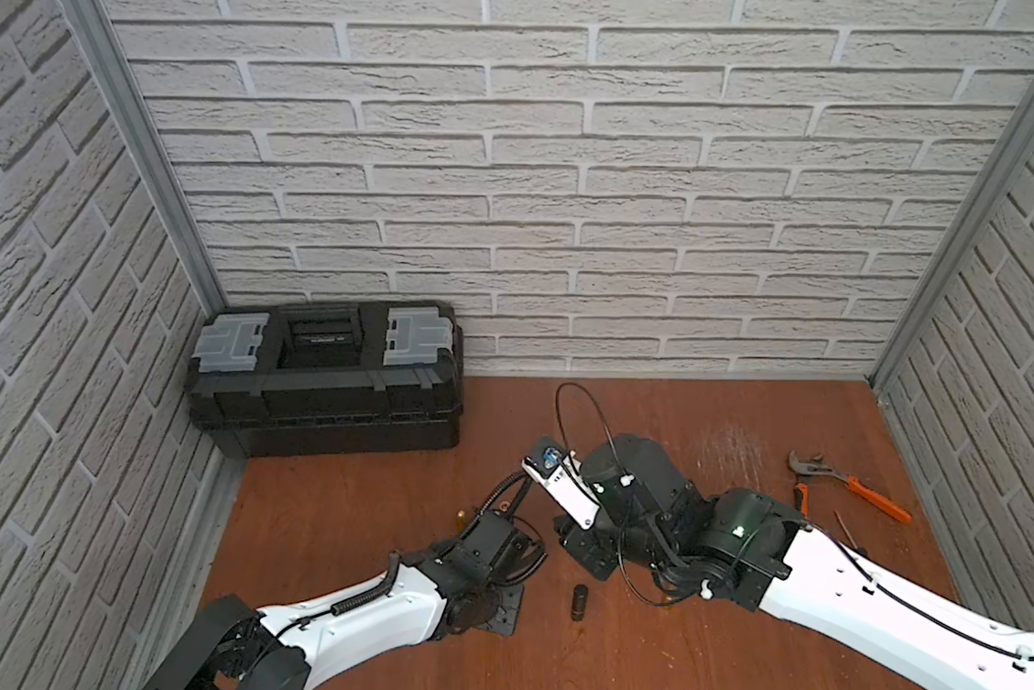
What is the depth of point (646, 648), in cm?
91.1
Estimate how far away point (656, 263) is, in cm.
109.3
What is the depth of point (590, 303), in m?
1.157
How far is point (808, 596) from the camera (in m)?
0.466
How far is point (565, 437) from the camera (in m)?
0.608
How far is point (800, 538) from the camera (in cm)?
49.2
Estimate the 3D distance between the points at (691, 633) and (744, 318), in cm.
57.1
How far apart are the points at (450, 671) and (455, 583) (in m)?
0.306
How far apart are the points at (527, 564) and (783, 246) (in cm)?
68.0
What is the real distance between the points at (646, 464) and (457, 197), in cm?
65.6
